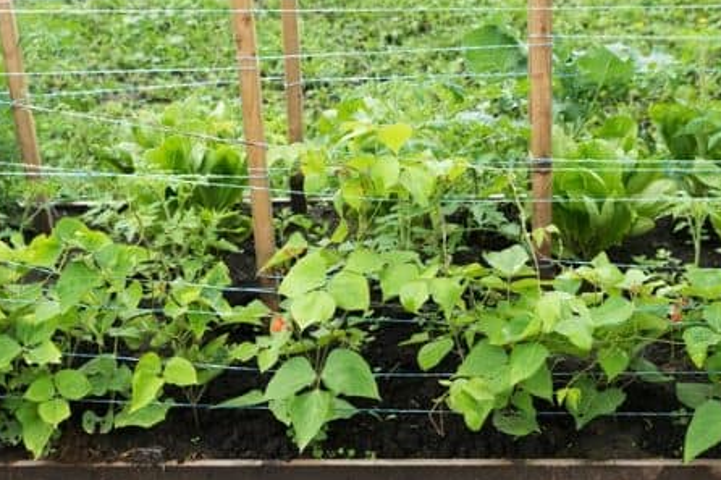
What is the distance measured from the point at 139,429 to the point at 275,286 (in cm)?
58

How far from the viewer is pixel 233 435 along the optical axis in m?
3.44

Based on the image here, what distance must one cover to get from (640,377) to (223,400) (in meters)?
1.21

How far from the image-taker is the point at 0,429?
3.40 m

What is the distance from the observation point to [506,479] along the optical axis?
3.28m

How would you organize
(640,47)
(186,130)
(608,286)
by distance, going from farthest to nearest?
(640,47), (186,130), (608,286)

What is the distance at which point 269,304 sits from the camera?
3635 mm

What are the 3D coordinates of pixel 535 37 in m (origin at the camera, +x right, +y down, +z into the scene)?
(0.47, -0.54, 3.20)

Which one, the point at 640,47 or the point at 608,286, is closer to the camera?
the point at 608,286

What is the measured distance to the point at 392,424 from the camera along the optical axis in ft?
11.3

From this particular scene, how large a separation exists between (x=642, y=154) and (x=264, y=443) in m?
1.68

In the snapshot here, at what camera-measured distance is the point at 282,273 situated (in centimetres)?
362

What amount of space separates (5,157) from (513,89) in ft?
5.65

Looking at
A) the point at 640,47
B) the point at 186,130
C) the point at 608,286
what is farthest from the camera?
the point at 640,47

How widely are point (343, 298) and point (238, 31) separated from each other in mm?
784

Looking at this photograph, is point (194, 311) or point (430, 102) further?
point (430, 102)

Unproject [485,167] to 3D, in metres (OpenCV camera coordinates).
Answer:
(0.35, -0.21, 3.39)

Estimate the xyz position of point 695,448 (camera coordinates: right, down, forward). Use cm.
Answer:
(86, 54, 311)

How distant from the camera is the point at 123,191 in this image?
12.3 feet

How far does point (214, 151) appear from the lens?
4010 millimetres

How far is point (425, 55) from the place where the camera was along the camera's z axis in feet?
20.3

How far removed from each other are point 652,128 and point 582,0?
2.04 meters
